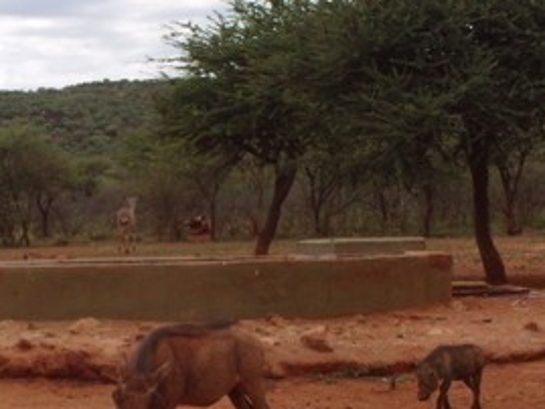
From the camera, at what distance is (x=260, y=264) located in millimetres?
14268

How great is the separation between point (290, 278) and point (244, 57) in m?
11.2

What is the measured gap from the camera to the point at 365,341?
13.2 meters

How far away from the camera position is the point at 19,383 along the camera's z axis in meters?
11.9

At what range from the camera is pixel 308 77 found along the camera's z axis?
20.7m

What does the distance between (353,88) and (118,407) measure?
1284 centimetres

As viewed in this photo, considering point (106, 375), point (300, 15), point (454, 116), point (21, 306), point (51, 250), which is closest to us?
point (106, 375)

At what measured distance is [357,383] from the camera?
39.4ft

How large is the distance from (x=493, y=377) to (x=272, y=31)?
14101 mm

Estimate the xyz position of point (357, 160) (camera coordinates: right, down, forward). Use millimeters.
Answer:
(1334, -682, 20730)

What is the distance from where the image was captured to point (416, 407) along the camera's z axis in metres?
10.7

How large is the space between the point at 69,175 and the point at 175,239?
4.38 m

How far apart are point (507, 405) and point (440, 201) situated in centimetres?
3335

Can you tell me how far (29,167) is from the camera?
141 feet

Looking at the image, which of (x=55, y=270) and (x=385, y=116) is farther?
(x=385, y=116)

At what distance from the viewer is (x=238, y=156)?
25.9 meters

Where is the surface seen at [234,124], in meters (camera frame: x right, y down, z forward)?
(-0.73, -1.50, 24.55)

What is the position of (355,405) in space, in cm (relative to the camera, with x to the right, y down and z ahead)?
(69, 168, 1090)

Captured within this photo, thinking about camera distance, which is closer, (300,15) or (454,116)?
(454,116)

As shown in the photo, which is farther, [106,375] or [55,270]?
[55,270]

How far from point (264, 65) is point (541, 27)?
4.58m

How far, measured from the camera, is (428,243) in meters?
34.8

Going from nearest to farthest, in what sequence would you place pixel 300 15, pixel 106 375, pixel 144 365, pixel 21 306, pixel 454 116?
pixel 144 365
pixel 106 375
pixel 21 306
pixel 454 116
pixel 300 15
